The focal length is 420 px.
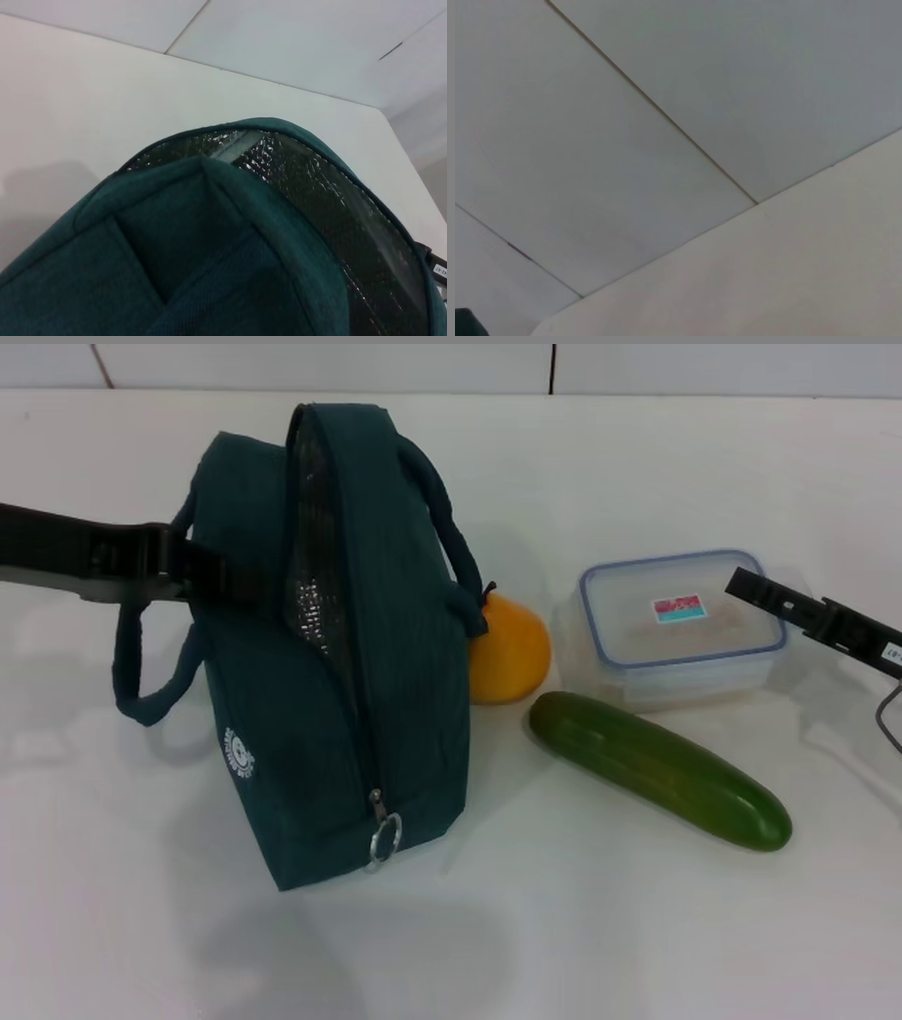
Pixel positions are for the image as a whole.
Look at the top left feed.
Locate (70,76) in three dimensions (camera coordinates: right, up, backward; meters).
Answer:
(-0.136, 0.086, -0.394)

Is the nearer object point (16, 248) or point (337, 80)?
point (16, 248)

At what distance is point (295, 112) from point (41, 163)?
42.8 centimetres

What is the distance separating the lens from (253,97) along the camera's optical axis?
0.60m

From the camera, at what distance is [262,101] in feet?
2.01

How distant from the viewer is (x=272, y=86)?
65.1 centimetres

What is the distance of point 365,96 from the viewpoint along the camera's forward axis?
32.77 inches

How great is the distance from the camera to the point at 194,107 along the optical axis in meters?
0.50

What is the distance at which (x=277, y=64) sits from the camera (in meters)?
0.61

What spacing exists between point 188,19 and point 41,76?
17.0cm

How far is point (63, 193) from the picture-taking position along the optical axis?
332 mm

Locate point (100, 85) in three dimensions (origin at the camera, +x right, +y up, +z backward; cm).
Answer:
(-11.5, 8.2, -41.4)

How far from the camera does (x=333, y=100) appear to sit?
30.79 inches

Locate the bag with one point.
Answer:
(209,265)

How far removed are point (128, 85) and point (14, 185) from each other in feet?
0.57

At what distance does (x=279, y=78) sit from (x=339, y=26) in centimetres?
11.6

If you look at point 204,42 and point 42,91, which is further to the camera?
point 204,42

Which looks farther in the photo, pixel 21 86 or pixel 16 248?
pixel 21 86
